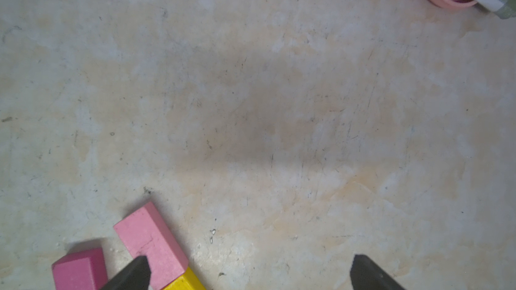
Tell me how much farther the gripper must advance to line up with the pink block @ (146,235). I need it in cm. Roughly 4.9cm.
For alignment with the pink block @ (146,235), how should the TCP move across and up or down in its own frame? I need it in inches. Move 3.3in left and 1.8in down.
